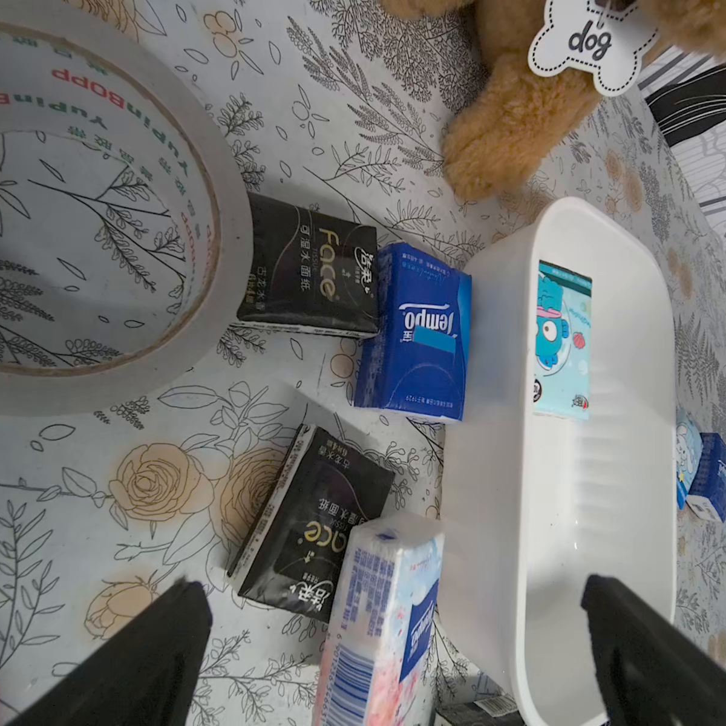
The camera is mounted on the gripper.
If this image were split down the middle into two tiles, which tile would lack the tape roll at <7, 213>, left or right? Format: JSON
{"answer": "right"}
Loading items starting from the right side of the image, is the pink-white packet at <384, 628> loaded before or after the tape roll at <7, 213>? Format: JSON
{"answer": "before"}
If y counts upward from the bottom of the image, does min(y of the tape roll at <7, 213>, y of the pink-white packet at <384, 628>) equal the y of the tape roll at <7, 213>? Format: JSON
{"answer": "no"}
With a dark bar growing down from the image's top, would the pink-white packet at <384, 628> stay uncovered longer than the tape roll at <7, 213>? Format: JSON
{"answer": "yes"}
